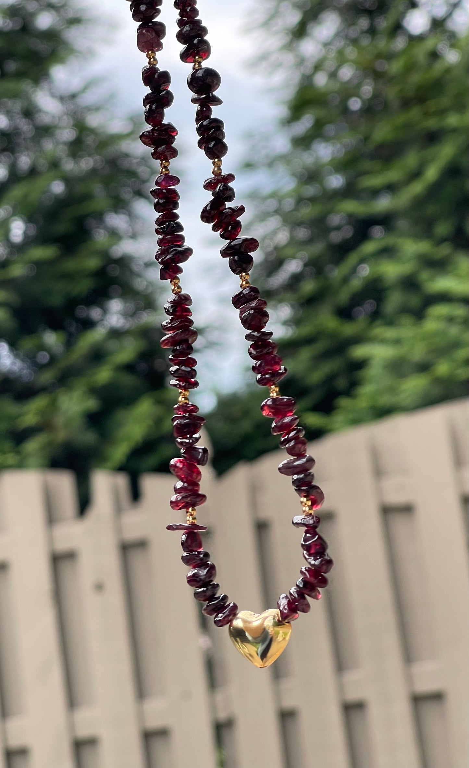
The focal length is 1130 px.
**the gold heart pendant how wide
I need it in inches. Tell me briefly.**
To grasp the gold heart pendant, the gripper must open about 0.5 inches.

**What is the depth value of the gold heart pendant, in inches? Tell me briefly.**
From where the picture was taken, the gold heart pendant is about 8.9 inches away.

